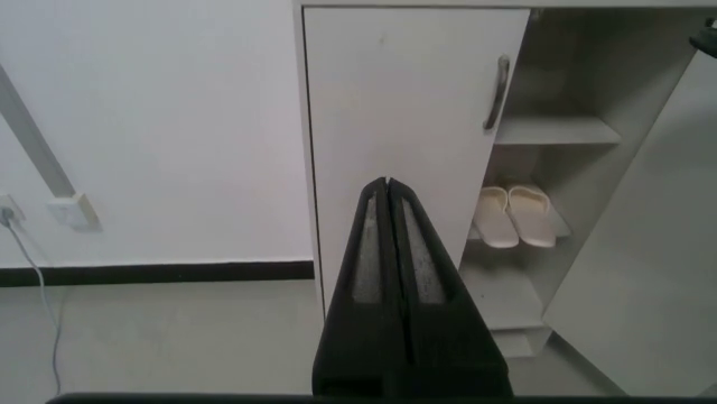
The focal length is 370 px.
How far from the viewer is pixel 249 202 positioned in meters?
0.826

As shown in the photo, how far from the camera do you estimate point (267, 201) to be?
82.7cm

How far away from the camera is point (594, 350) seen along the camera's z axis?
668mm

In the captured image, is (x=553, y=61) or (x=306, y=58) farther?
(x=553, y=61)

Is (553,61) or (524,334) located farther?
(524,334)

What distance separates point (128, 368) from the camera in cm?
80.7

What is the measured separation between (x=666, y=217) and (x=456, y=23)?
406 mm

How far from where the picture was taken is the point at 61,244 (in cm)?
87.4

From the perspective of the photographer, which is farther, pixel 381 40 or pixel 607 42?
pixel 607 42

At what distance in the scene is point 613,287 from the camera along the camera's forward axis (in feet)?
1.961

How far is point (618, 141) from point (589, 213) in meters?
0.130

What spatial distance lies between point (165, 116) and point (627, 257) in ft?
2.710

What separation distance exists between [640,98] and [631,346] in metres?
0.397

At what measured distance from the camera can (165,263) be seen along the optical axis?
3.051 ft

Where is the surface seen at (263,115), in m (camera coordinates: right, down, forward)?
(-0.176, -0.174, 0.697)

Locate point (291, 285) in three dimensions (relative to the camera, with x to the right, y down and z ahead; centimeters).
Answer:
(-17.0, 20.6, 96.4)

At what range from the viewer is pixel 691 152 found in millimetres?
455
